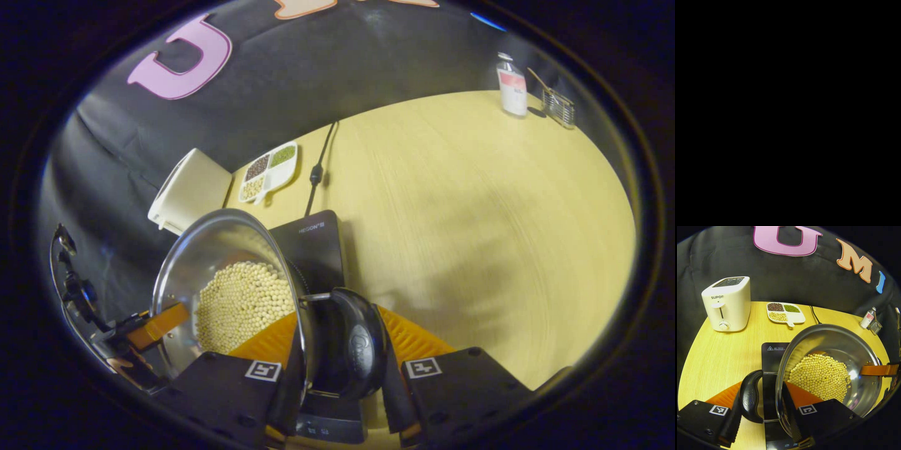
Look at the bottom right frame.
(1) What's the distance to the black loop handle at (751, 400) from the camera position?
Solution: 0.084 metres.
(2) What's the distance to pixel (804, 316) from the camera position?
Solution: 0.444 metres.
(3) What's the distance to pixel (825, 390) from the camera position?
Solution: 0.189 metres.
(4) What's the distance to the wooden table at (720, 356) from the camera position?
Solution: 0.208 metres.
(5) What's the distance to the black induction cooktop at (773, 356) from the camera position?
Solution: 0.204 metres.
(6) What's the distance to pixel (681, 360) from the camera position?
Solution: 0.268 metres.
